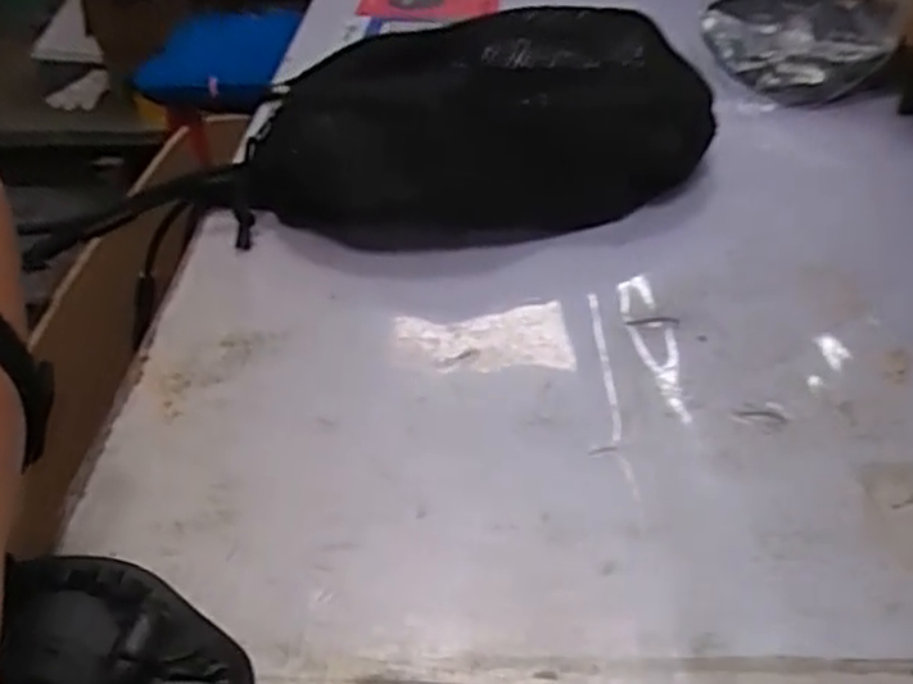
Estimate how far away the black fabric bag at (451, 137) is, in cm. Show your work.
Edge pixels: (252, 143), (717, 125)
Real size ~ 26.0 cm
Apparent size = sqrt((717 - 252)**2 + (143 - 125)**2) = 465 px
Focal length ~ 880 px
Distance from the camera = focal length * real size / apparent size = 880 * 26.0 / 465 = 49.2 cm
